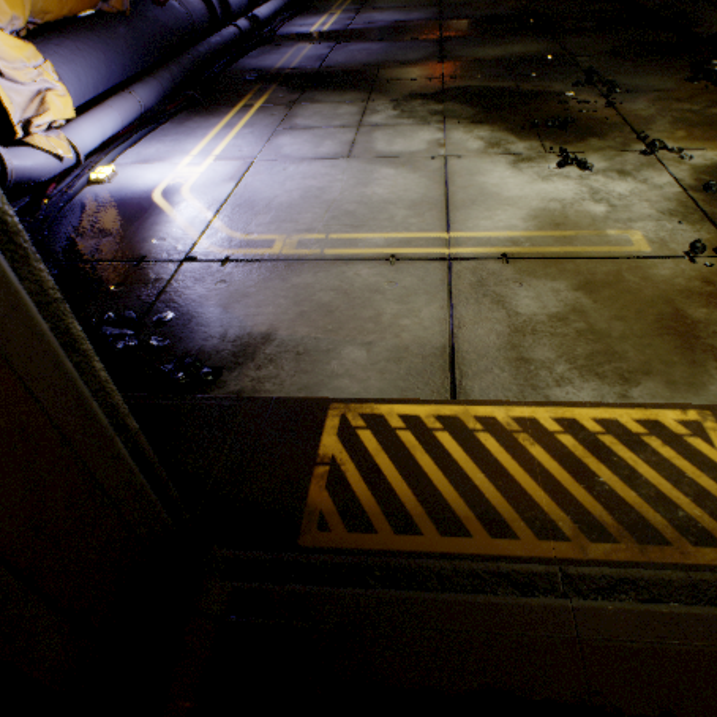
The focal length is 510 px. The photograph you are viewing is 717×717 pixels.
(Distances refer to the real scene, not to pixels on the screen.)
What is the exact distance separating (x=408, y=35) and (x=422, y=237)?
6024 millimetres

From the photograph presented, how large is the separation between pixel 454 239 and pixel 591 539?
74.1 inches

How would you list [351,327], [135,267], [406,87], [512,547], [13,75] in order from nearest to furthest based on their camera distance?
1. [512,547]
2. [351,327]
3. [135,267]
4. [13,75]
5. [406,87]

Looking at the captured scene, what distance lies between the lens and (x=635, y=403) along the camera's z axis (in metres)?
1.82

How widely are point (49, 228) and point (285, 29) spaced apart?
687 cm

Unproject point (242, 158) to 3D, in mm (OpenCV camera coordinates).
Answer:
(-914, -1600, 4075)

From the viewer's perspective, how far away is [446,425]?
182 centimetres

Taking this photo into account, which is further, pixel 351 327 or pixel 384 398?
pixel 351 327

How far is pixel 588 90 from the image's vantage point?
475 cm

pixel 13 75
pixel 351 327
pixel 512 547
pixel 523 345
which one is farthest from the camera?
pixel 13 75

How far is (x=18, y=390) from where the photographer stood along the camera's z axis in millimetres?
748

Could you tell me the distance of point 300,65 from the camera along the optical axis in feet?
20.9

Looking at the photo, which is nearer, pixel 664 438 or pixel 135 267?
pixel 664 438

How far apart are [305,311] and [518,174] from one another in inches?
78.5

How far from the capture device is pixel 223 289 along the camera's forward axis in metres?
2.68

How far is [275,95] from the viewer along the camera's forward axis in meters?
5.40

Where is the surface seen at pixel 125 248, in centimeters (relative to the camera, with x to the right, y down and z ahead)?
(-138, -66, 310)

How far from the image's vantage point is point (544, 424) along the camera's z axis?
5.86ft

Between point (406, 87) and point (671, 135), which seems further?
point (406, 87)

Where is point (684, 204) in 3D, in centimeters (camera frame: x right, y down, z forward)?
(199, -94, 294)

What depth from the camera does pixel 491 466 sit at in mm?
1656

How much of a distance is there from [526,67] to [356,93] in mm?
2027

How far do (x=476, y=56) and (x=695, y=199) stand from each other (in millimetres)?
4228
